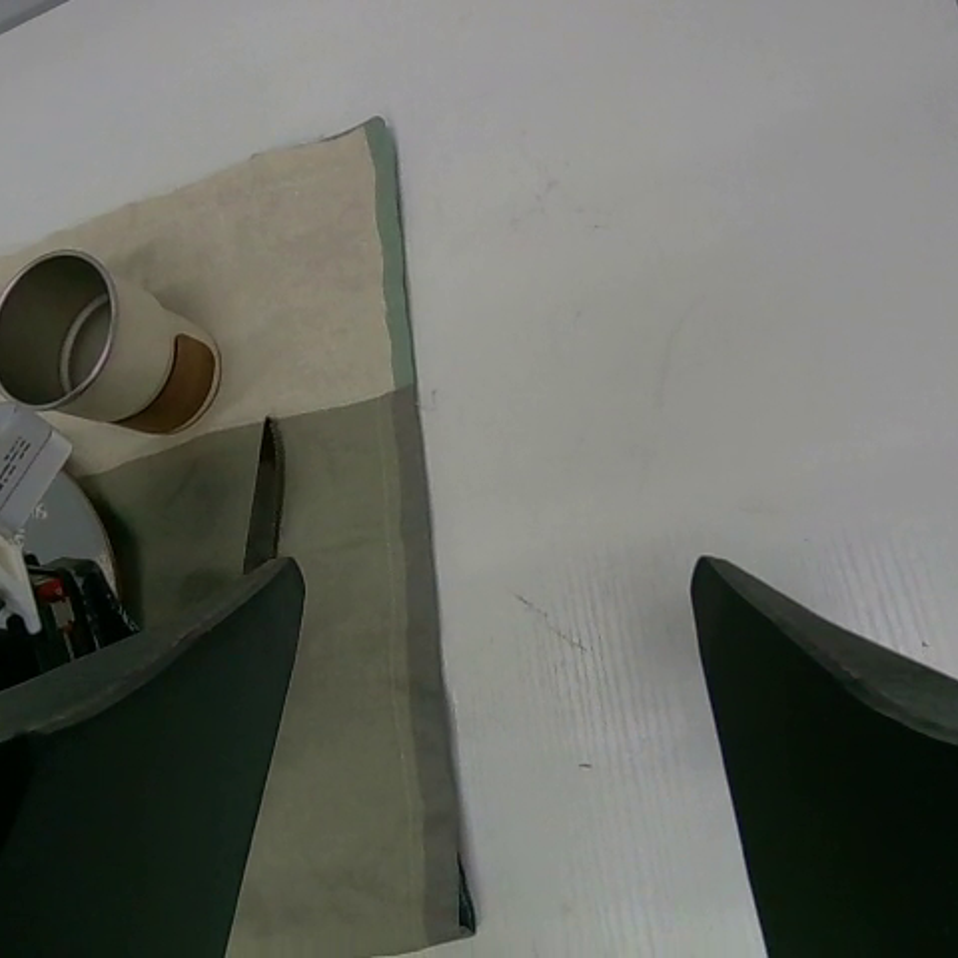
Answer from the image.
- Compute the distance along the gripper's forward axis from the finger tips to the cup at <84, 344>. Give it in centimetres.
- Around 23.9 centimetres.
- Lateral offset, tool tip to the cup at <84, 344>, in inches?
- 8.7 inches to the left.
